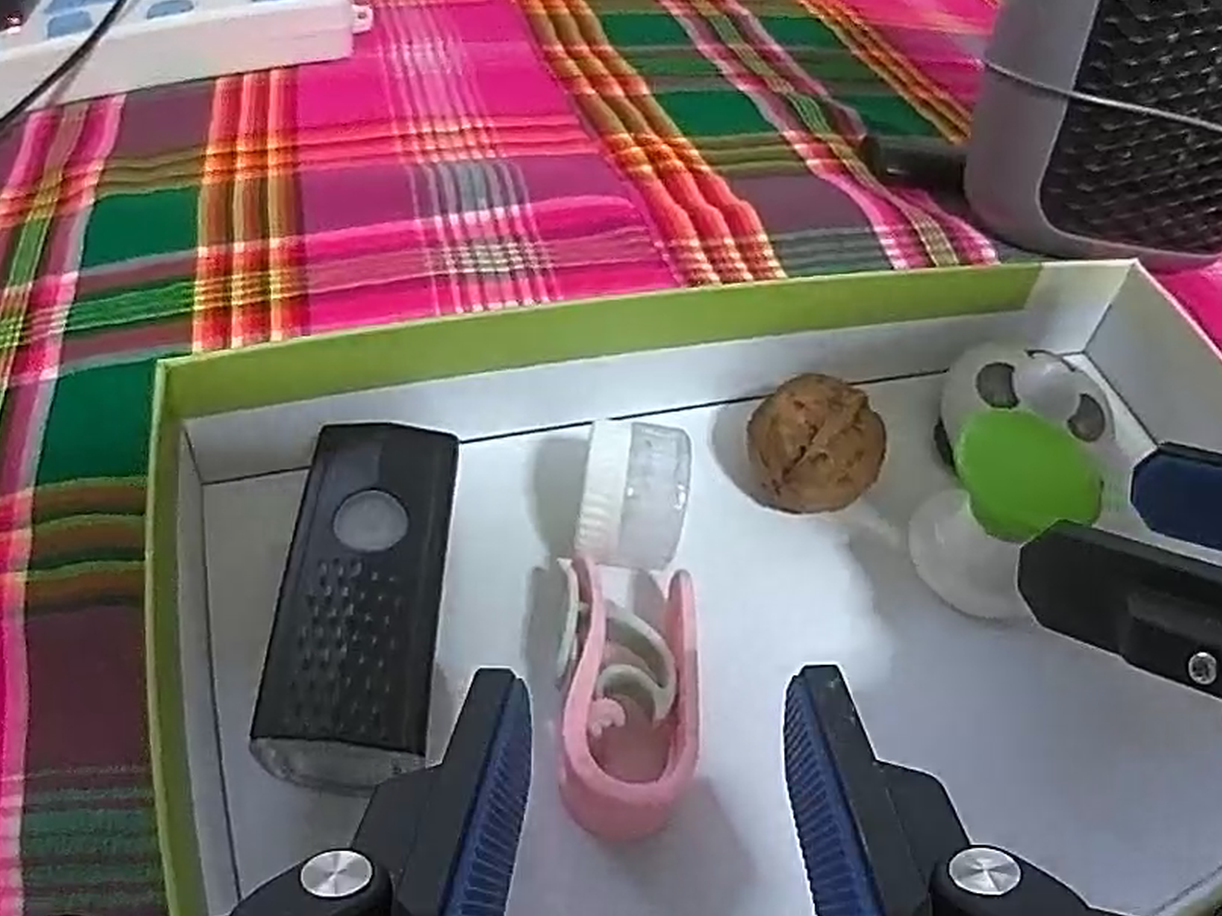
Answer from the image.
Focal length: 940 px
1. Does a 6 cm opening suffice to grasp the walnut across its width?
yes
